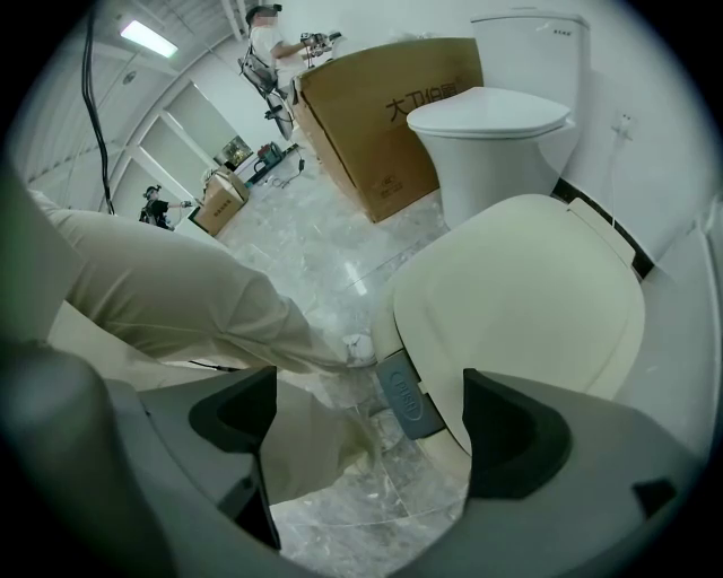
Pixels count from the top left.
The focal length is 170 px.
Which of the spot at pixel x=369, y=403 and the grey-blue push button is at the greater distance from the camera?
The spot at pixel x=369, y=403.
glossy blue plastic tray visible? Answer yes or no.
No.
